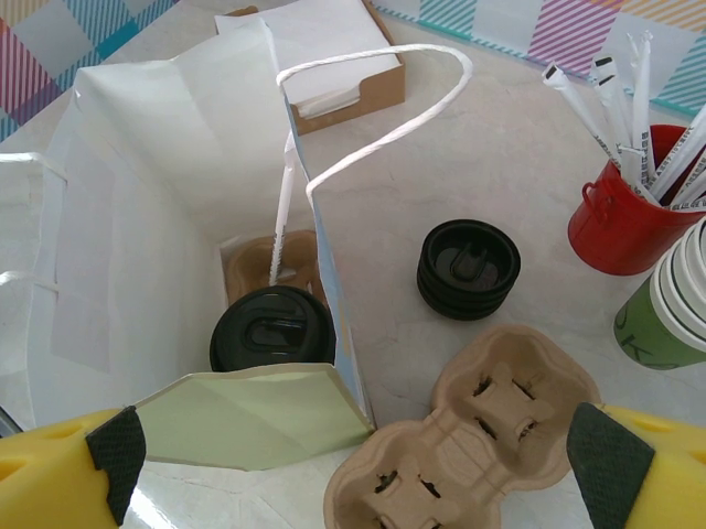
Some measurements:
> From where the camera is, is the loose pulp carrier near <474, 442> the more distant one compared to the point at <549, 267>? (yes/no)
No.
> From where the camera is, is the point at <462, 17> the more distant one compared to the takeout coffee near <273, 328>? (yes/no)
Yes.
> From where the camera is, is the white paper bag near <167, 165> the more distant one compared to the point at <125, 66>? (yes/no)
Yes.
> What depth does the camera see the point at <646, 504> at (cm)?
7 cm.
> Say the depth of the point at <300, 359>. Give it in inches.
11 in.
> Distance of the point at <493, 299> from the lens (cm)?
38 cm.
